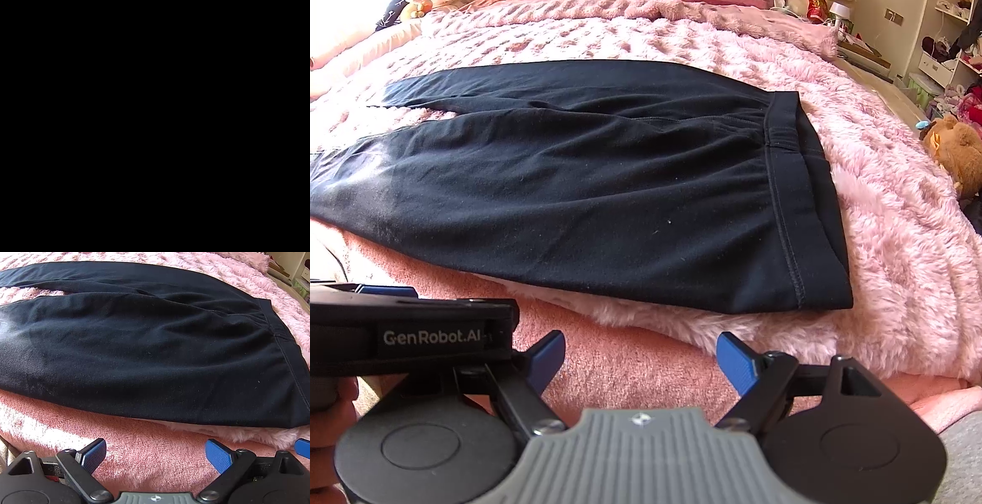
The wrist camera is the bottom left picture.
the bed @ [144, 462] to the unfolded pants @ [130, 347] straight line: 5.6 in
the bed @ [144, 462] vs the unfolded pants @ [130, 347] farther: the unfolded pants
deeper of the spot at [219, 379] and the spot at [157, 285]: the spot at [157, 285]
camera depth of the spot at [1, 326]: 9.0 in
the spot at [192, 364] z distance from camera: 9.7 in
